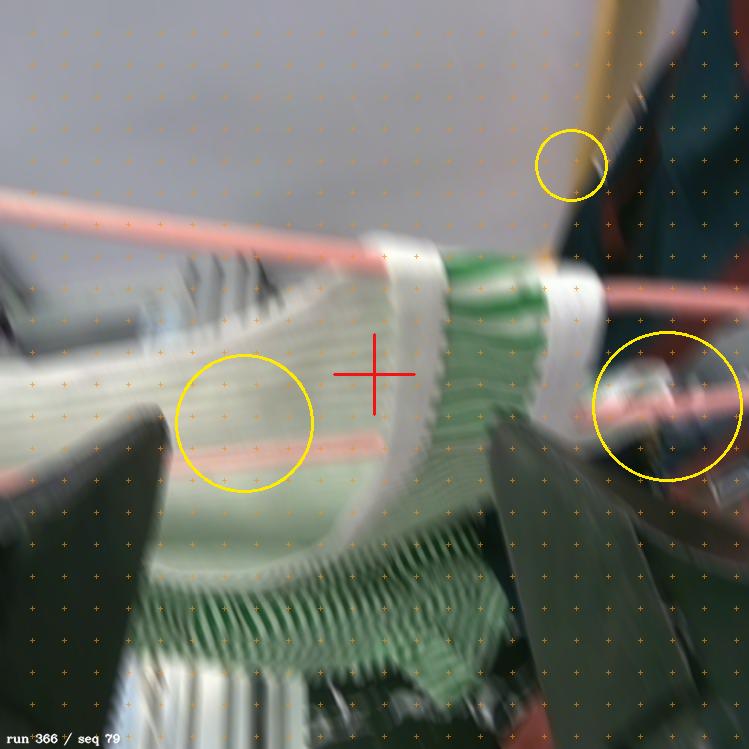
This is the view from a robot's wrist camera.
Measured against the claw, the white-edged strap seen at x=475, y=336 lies right.
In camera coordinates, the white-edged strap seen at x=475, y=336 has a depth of 15.5cm.
